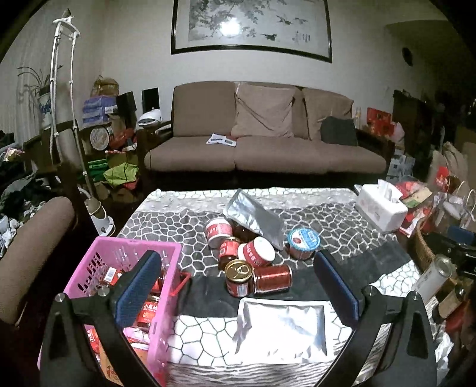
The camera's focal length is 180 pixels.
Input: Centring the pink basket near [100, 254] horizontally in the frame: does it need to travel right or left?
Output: right
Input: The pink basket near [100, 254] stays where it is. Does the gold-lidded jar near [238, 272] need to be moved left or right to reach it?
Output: left
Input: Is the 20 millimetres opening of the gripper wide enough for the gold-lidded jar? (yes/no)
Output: no
